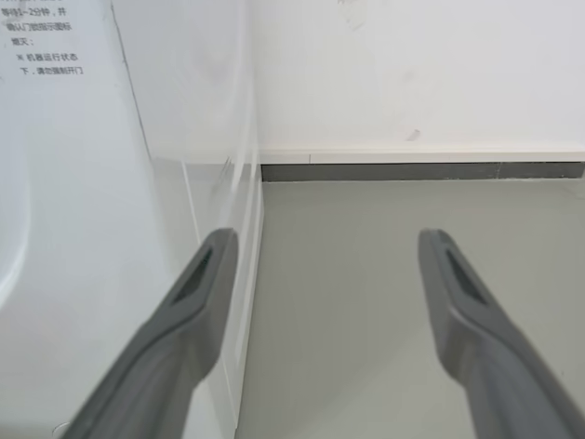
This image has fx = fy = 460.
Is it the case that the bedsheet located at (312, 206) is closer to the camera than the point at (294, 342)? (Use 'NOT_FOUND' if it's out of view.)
NOT_FOUND
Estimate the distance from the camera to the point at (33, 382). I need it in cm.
40.0
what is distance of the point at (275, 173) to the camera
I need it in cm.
98.7
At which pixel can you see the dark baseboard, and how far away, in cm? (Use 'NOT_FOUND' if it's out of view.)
(425, 170), 95.0 cm
